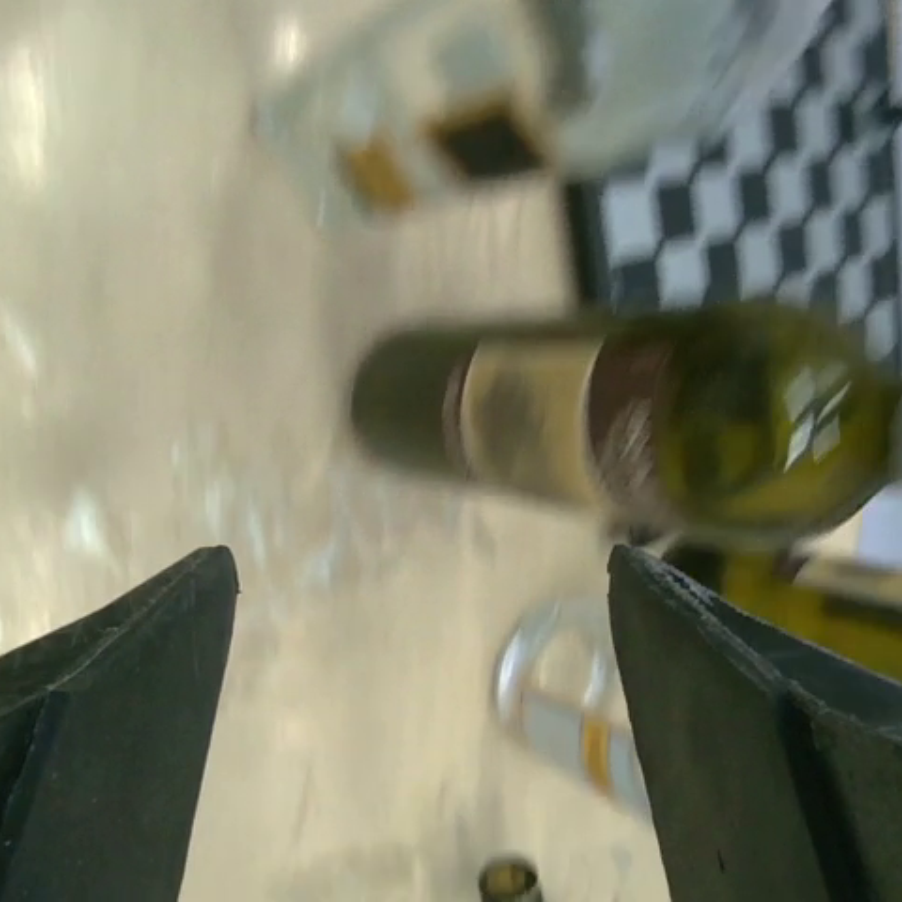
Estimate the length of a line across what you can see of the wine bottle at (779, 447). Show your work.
Actual span ≈ 6.3 cm
Edge pixels: (771, 543), (791, 307)
Apparent span = √((791 - 771)² + (543 - 307)²) = 237 px
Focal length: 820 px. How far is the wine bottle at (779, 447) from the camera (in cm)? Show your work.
Depth = focal length × actual span / apparent span = 820 × 6.3 / 237 = 21.8 cm
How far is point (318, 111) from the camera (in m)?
0.290
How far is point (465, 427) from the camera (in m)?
0.290
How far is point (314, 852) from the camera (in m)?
0.372
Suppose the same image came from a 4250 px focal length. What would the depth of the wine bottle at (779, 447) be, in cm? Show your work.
Depth = focal length × actual span / apparent span = 4250 × 6.3 / 237 = 113.0 cm
